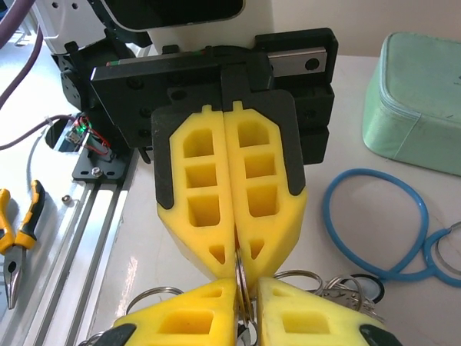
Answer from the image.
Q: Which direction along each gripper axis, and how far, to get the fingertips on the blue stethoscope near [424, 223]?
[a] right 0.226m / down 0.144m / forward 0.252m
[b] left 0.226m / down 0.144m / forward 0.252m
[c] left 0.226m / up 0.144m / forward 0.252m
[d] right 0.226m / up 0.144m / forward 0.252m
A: [a] right 0.226m / down 0.144m / forward 0.252m
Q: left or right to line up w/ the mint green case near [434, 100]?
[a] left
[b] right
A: [b] right
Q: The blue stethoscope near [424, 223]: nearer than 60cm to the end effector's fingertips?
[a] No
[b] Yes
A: [b] Yes
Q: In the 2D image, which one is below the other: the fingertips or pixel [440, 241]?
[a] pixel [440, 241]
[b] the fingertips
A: [b] the fingertips
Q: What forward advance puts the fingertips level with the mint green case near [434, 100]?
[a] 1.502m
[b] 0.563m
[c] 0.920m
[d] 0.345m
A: [d] 0.345m
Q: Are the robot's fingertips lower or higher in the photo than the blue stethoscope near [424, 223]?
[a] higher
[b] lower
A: [b] lower
